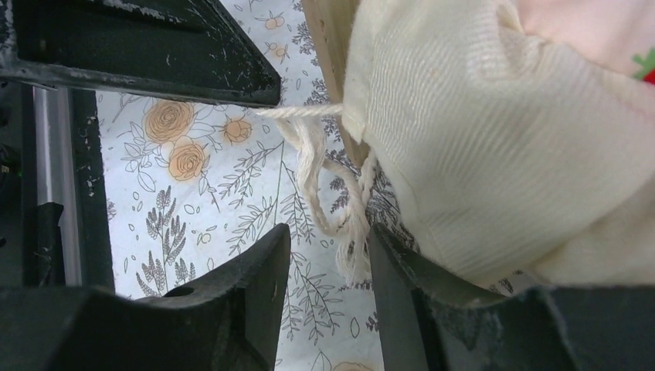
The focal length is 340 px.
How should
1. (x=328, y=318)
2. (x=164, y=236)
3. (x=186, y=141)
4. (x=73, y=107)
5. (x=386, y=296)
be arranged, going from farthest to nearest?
1. (x=73, y=107)
2. (x=186, y=141)
3. (x=164, y=236)
4. (x=328, y=318)
5. (x=386, y=296)

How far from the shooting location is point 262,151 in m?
0.21

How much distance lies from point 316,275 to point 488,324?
146 mm

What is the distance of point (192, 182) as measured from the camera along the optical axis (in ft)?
0.71

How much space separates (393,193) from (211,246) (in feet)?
0.37

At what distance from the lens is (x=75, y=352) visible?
0.101 ft

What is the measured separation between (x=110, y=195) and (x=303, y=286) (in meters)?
0.15

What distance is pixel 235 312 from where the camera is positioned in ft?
0.22

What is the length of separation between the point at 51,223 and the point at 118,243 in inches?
2.34

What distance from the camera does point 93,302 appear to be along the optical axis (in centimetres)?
3.3

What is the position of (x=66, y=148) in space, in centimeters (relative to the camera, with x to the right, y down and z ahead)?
(-21.1, -3.2, 26.3)

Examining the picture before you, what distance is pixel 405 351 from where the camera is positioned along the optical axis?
76mm

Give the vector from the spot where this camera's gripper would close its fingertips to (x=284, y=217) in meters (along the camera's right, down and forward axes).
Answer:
(-0.026, -0.002, 0.047)

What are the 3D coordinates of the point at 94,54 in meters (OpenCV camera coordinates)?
(-0.071, -0.041, 0.100)

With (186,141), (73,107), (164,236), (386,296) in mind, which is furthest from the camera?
(73,107)

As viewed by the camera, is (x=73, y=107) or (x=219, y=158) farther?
(x=73, y=107)

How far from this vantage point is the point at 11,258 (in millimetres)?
210

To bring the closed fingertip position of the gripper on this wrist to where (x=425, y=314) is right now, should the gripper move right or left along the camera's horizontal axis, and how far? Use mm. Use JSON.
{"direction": "right", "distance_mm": 18}

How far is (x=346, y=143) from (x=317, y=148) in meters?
0.04

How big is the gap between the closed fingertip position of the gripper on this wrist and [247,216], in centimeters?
7.1

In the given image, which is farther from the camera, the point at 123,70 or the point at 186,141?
the point at 186,141

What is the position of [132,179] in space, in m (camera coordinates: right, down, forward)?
(-0.135, -0.007, 0.226)

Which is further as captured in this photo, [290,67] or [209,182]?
[290,67]

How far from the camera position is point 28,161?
0.792 ft

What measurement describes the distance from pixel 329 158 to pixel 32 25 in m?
0.14

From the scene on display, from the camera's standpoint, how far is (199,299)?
0.213 feet

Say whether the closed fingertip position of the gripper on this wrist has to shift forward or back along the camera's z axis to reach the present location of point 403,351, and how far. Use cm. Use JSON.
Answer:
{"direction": "back", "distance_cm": 7.2}
